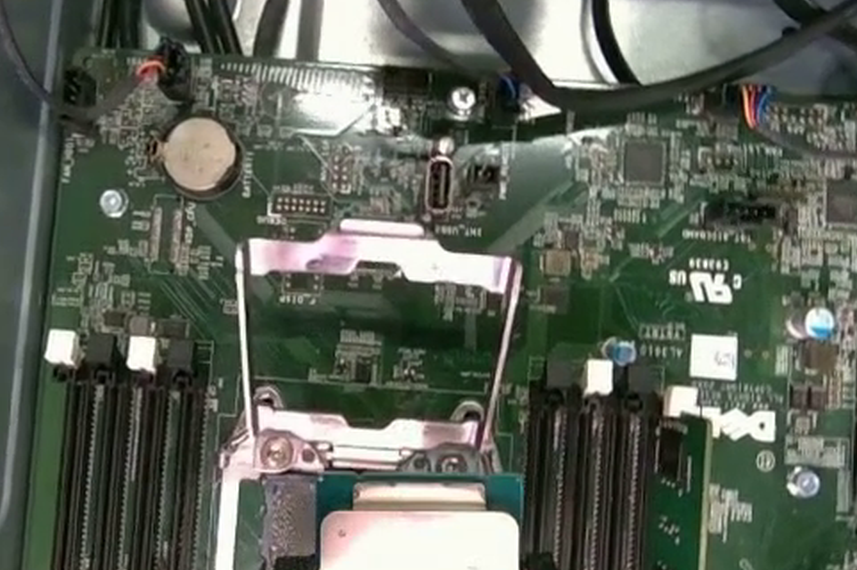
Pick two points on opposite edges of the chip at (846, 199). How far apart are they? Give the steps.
Actual size ≈ 1.3 cm
Endpoints: (846, 180), (846, 225)
Size in pixels = 225 - 180 = 45 px
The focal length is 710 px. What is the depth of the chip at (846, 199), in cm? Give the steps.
Distance from the camera = focal length * actual size / size in pixels = 710 * 1.3 / 45 = 20.5 cm
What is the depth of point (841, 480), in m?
0.193
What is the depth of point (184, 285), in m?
0.195
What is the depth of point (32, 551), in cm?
18.8
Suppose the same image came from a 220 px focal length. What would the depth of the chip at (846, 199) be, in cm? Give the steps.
Distance from the camera = focal length * actual size / size in pixels = 220 * 1.3 / 45 = 6.4 cm
